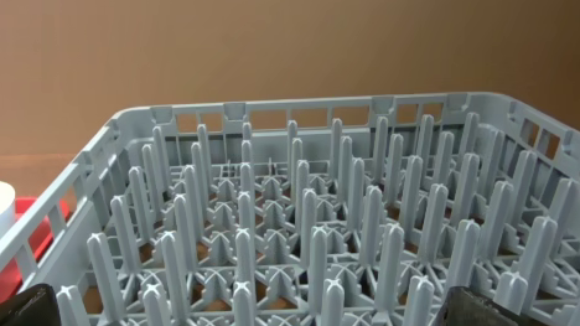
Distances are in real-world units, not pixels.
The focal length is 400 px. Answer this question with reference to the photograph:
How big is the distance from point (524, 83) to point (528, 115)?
20.6 cm

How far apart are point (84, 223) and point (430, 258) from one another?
1.004 feet

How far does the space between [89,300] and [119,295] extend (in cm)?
5.9

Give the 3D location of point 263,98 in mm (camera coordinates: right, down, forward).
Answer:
(-41, -97, 605)

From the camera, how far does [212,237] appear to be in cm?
38.3

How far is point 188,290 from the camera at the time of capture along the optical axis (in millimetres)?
331

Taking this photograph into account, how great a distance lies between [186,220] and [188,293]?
0.200ft

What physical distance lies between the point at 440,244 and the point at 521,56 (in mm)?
378

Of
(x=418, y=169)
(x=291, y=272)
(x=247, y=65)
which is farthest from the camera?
(x=247, y=65)

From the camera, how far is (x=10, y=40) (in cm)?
53.8

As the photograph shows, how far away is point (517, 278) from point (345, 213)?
0.638 feet

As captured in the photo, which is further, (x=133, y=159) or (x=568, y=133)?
(x=133, y=159)

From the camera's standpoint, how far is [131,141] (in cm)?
47.4

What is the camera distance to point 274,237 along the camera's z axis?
36.9 centimetres

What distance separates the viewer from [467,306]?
0.295 feet

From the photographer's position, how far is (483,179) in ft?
1.551

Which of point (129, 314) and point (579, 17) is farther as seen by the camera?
point (579, 17)

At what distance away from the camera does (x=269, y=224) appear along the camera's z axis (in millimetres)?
408

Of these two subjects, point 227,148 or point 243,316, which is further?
point 227,148

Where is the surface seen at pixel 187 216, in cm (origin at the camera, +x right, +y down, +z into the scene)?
(-8.6, 4.5, 33.0)

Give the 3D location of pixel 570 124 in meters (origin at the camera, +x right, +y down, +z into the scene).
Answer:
(0.437, -0.061, 0.668)

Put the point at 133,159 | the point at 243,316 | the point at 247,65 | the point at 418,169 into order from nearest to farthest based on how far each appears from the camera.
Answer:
the point at 243,316
the point at 418,169
the point at 133,159
the point at 247,65

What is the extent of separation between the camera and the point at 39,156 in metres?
0.604
